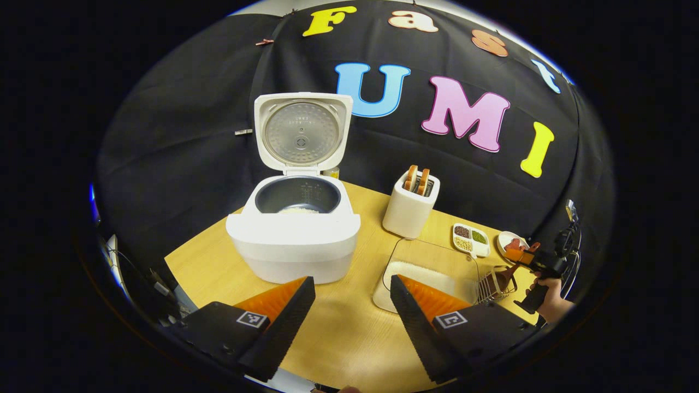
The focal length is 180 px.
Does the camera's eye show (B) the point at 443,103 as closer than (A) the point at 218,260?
No

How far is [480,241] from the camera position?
19.03 inches

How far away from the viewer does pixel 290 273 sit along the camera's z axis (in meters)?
0.27

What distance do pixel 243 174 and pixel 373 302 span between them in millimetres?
1003

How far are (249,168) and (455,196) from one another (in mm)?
1113

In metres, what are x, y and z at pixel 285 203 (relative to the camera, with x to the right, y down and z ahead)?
(-0.190, 0.008, 0.480)

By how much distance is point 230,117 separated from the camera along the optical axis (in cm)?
65.9

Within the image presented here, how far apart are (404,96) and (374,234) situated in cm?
60.1

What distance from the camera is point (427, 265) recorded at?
406 millimetres

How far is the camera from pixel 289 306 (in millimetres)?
90

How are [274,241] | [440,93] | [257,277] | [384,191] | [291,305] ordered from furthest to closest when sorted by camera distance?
[384,191] > [440,93] > [257,277] > [274,241] > [291,305]

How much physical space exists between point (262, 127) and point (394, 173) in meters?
0.54

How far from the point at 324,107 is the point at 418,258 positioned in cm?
49.7

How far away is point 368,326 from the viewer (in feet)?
0.86

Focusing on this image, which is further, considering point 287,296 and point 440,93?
point 440,93

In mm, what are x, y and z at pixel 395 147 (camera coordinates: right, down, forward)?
(179, -248, 664)

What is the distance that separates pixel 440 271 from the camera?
39.3 cm

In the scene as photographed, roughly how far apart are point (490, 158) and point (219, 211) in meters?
1.40

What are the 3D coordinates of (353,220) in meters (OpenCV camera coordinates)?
(0.003, 0.035, 0.275)

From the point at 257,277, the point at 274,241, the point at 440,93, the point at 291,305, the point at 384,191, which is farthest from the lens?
the point at 384,191

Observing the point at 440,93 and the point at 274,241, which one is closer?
the point at 274,241

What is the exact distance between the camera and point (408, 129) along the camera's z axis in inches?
24.01

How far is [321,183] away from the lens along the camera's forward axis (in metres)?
0.47
